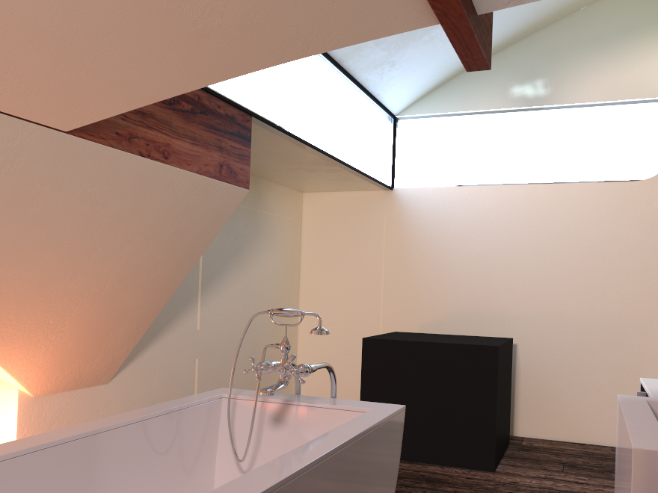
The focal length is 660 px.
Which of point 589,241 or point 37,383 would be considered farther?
point 589,241

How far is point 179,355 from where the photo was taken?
159 inches

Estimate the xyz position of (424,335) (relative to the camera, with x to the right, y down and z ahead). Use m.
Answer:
(0.69, 0.64, 4.77)

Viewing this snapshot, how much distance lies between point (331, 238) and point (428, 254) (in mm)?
850

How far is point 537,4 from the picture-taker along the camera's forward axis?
15.7 feet

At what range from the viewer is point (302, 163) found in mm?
4443

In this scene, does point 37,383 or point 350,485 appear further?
point 37,383

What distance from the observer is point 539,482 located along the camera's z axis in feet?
12.4

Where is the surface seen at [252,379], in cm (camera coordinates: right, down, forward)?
(-58, 100, 493)

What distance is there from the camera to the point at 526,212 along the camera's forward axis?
507cm

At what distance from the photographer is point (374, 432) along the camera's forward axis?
214cm

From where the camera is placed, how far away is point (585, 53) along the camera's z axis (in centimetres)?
506

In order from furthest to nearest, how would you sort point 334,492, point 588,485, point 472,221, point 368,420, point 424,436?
point 472,221
point 424,436
point 588,485
point 368,420
point 334,492

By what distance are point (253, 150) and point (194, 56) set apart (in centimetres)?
201

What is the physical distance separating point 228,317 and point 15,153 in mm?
2723

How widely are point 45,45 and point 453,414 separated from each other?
3.20m

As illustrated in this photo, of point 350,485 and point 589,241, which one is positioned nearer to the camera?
point 350,485

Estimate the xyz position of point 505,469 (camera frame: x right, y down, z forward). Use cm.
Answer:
(109, 138, 405)

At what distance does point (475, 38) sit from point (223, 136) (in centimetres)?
115

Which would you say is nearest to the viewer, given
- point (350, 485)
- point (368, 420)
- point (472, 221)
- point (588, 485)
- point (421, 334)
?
point (350, 485)

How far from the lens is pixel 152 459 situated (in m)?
2.19

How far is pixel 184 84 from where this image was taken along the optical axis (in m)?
2.15

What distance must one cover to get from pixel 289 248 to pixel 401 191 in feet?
3.39
